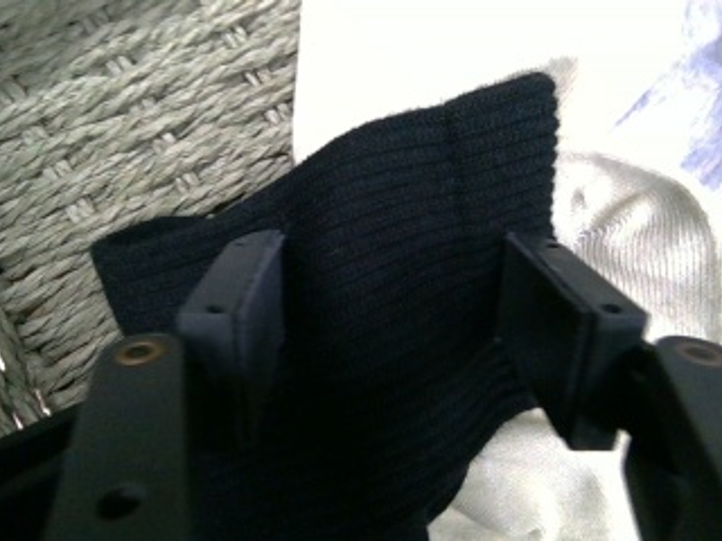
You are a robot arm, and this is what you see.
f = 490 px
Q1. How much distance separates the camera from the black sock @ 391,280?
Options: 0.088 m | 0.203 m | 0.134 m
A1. 0.088 m

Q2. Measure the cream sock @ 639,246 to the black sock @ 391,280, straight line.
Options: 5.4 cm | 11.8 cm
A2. 5.4 cm

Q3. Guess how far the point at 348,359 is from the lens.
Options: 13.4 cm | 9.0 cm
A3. 9.0 cm

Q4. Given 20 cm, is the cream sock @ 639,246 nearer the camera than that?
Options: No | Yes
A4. Yes

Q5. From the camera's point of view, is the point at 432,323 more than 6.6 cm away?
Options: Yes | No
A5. Yes

